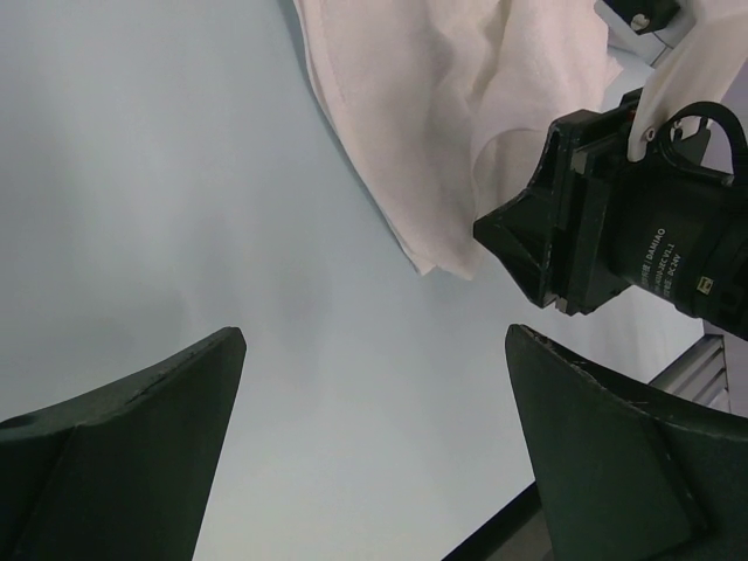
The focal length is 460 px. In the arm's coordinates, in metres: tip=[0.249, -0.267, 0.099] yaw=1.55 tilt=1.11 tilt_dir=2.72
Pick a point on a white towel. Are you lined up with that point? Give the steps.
White towel: at (440, 92)
Spot straight below the gripper: (252, 328)
Gap right in the image ≈ 0.121 m
Gap up in the image ≈ 0.152 m
Image right, in the arm's axes = (cos(yaw), sin(yaw)) = (cos(1.55), sin(1.55)) = (0.021, 1.000)
Image up, in the arm's axes = (-sin(yaw), cos(yaw)) = (-1.000, 0.021)
Move = gap right × image right + gap up × image up = 0.121 × (0.021, 1.000) + 0.152 × (-1.000, 0.021) = (-0.149, 0.124) m
New position = tip + move = (0.249, -0.267) + (-0.149, 0.124) = (0.100, -0.143) m
Distance to move = √((-0.149)² + 0.124²) = 0.194 m
Lined up (within 0.02 m)? 0.194 ≥ 0.02, so no
